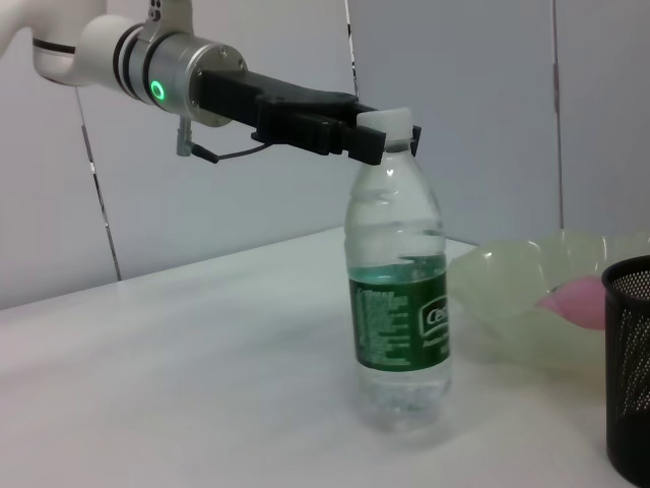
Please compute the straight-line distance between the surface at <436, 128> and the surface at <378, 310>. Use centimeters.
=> approximately 47.5cm
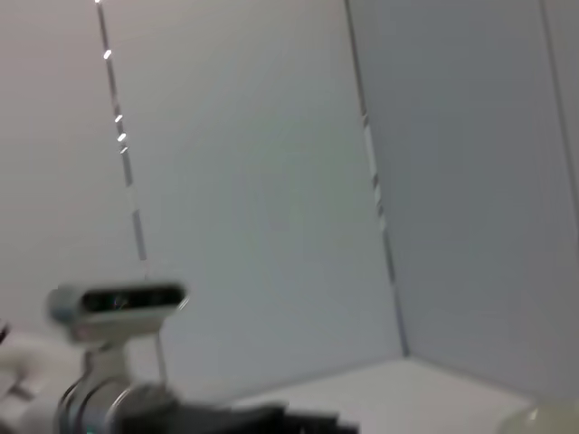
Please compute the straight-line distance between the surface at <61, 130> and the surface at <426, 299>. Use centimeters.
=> approximately 57.7cm
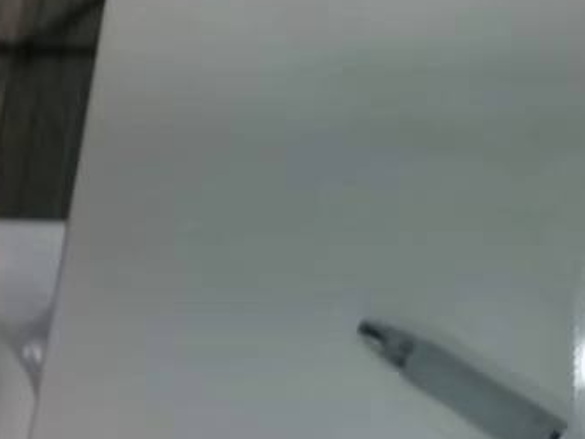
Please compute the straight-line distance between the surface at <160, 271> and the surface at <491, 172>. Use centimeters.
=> approximately 9.0cm
